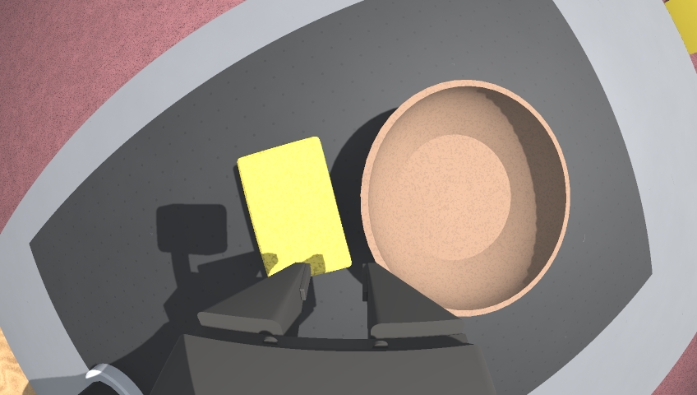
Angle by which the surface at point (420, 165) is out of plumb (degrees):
90
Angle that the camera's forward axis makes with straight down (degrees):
2
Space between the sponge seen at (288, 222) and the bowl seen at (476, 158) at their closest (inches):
0.7
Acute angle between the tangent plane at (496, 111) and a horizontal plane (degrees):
62
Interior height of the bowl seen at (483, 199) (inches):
1.7
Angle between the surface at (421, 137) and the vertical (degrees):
46
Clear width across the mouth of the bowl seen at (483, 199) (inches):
5.8
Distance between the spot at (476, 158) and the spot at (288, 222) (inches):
5.9
